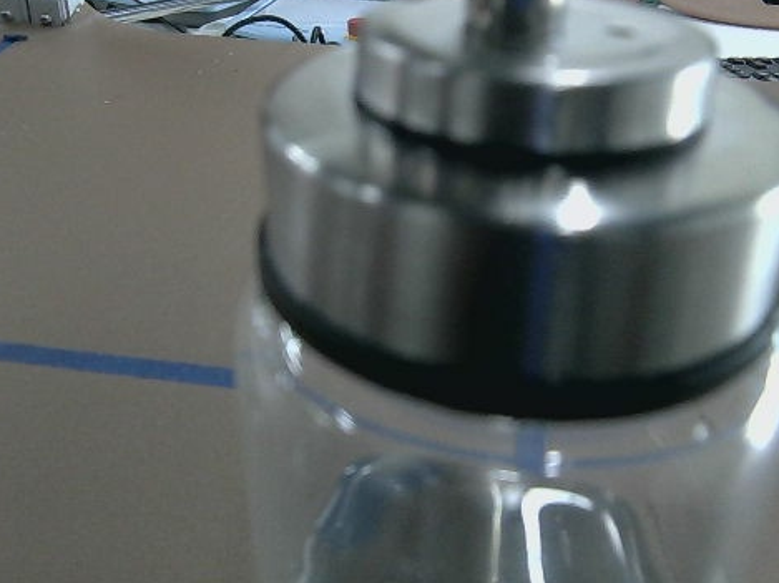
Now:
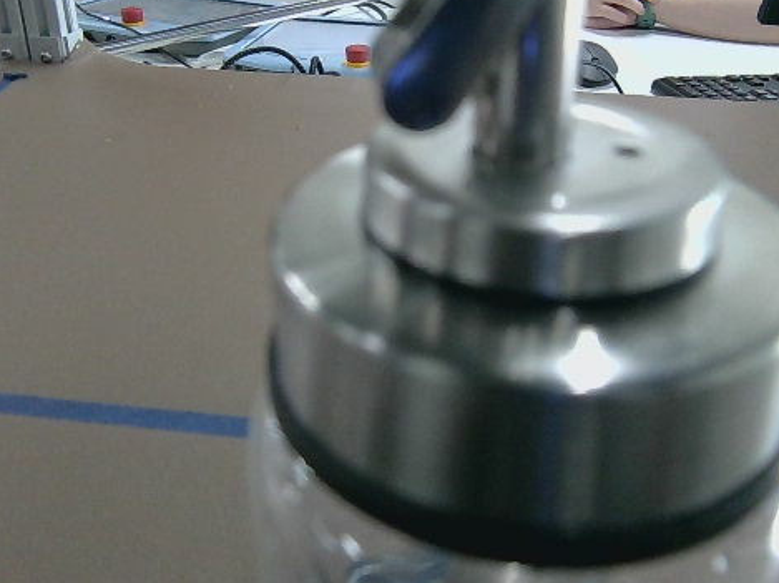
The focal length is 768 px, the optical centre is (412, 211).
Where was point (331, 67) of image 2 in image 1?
[332, 38]
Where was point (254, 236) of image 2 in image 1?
[252, 198]
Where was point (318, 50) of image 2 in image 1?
[319, 22]
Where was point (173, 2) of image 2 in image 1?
out of view
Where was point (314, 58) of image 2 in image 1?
[316, 29]
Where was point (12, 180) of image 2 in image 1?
[10, 138]
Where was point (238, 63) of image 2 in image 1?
[239, 33]
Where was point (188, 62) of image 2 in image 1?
[189, 32]
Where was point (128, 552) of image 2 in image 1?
[120, 494]
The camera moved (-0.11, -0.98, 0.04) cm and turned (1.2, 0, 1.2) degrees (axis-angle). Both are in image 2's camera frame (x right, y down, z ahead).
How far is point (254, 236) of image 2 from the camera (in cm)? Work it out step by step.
Same point in image 1: (252, 198)
Lens distortion: small
Without the rotation = (252, 198) rotated by (-1.2, 0, -1.2) degrees = (252, 217)
Disparity in y = 217 - 236 = -19 px
Pixels from centre = 217 - 211 = 6 px
Depth = (focal length * move down - pixels from centre * move ahead) / disparity = (768 * (-0.98) - 6 * 0.04) / (-19) = (-752.64 - 0.24) / (-19) = -752.88 / (-19) = 39.6 cm
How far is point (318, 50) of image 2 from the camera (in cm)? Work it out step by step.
Same point in image 1: (319, 22)
Lens distortion: small
Without the rotation = (319, 22) rotated by (-1.2, 0, -1.2) degrees = (316, 41)
Disparity in y = 41 - 50 = -9 px, too small to triangulate
Depth by eye ≈ 94.2 cm
